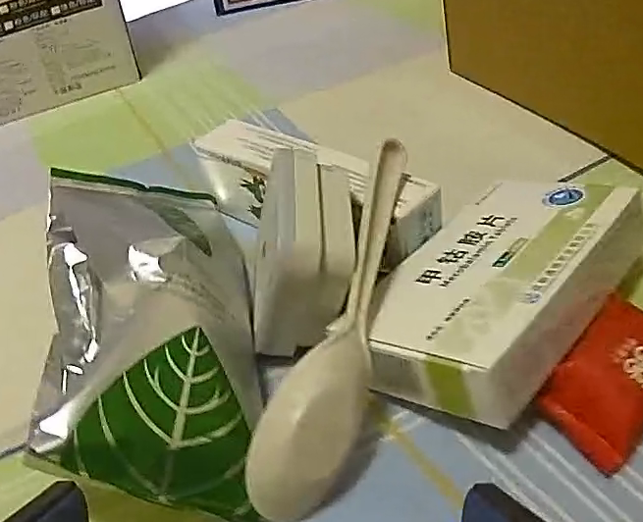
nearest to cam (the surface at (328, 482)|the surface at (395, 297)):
The surface at (328, 482)
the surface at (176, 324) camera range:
236 mm
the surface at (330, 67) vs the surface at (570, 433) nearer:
The surface at (570, 433)
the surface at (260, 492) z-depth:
211 mm
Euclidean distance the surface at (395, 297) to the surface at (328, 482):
72 mm
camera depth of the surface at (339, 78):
470 mm
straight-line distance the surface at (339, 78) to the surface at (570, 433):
309 mm
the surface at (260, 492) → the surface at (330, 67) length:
341 mm
